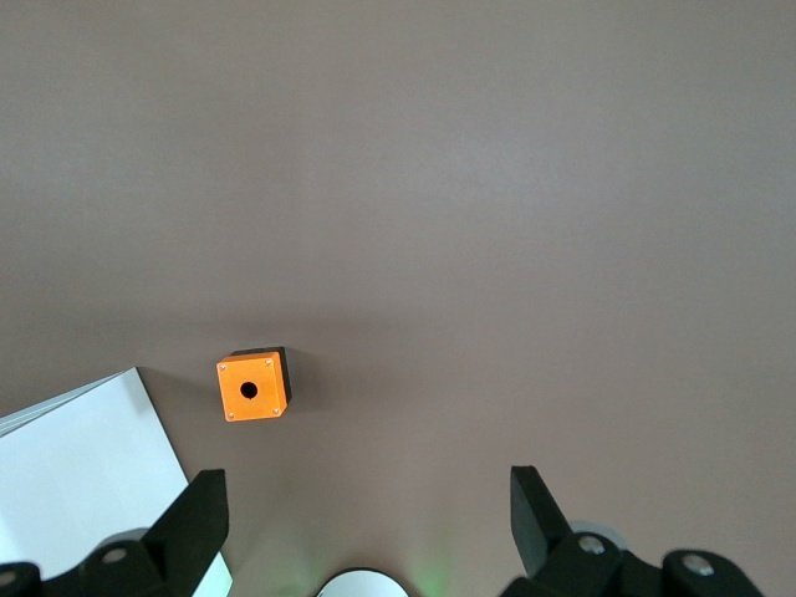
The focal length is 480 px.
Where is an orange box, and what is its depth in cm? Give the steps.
Location: (253, 376)
Endpoints: (220, 389), (288, 379)
Apparent span = sqrt((288 - 220)^2 + (389 - 379)^2) = 69 px
Real span: about 8.4 cm
Distance = focal length * real span / apparent span = 480 * 8.4 / 69 = 58.4 cm
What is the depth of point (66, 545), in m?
0.451
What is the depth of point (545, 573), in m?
0.097
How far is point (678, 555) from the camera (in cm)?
9.7
